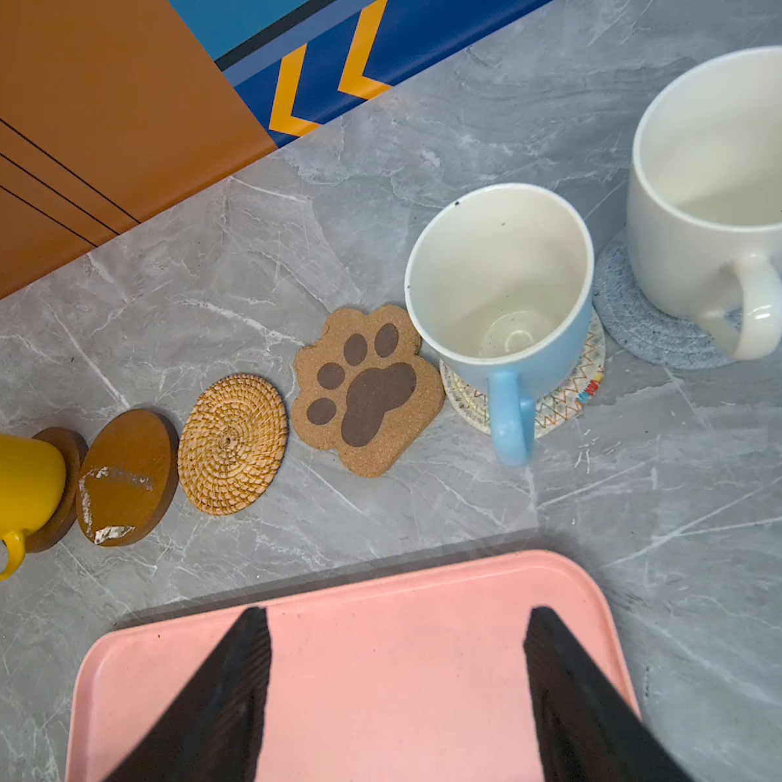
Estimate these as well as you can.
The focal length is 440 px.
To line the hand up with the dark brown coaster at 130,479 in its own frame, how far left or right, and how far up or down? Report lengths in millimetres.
Move 228 millimetres to the left and 151 millimetres down.
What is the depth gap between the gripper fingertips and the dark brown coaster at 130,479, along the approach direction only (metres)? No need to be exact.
Roughly 0.24 metres ahead of the tips.
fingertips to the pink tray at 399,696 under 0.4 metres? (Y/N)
Y
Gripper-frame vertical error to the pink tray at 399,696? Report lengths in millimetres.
For the arm to point straight at the pink tray at 399,696, its up/down shift in the gripper's own frame is 181 millimetres down.
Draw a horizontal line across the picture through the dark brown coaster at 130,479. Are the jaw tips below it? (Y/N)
Y.
